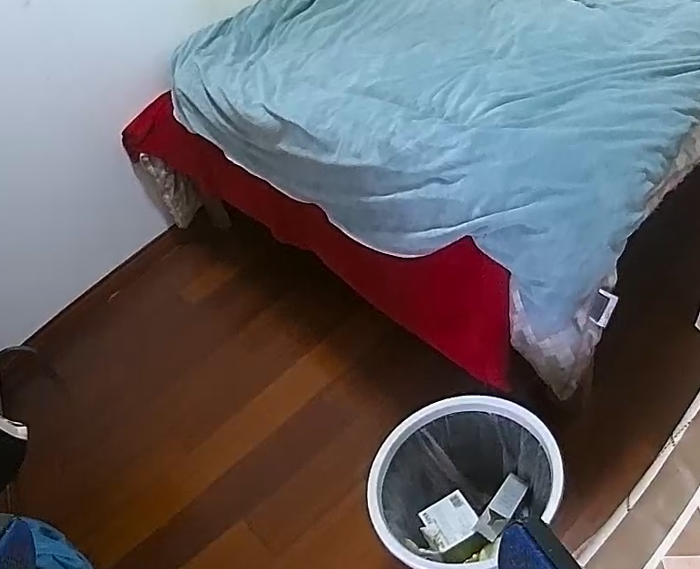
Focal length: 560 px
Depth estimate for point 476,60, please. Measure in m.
0.93

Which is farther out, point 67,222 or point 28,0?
point 67,222

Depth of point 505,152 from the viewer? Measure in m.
0.69

